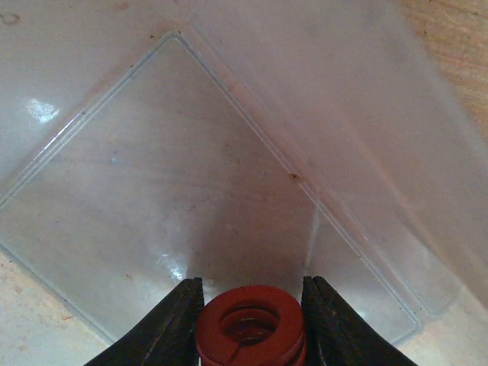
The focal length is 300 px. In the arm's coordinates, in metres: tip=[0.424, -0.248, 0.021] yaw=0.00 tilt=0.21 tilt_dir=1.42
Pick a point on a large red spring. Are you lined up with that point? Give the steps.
Large red spring: pixel (249, 325)
Spot straight below the gripper: (251, 291)
Error right in the picture ≈ 0.000 m
Error up in the picture ≈ -0.004 m
Picture right, in the arm's axes = (cos(yaw), sin(yaw)) = (cos(0.00), sin(0.00)) = (1.000, 0.000)
Picture up, in the arm's axes = (-sin(yaw), cos(yaw)) = (0.000, 1.000)
Move = error right × picture right + error up × picture up = 0.000 × (1.000, 0.000) + (-0.004) × (0.000, 1.000) = (0.000, -0.004) m
Target = tip + move = (0.424, -0.248) + (0.000, -0.004) = (0.424, -0.252) m
Distance to move = √(0.000² + (-0.004)²) = 0.004 m
Lined up (within 0.02 m)? 0.004 < 0.02, so yes
